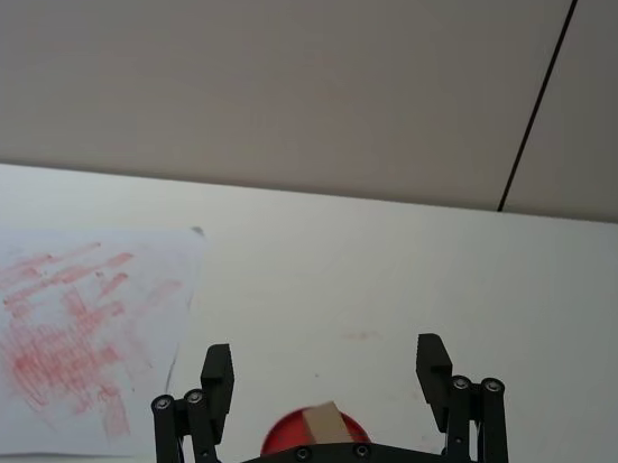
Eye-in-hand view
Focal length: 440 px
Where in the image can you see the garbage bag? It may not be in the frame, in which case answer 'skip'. skip
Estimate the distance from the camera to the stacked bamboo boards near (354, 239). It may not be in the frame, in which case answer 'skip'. skip
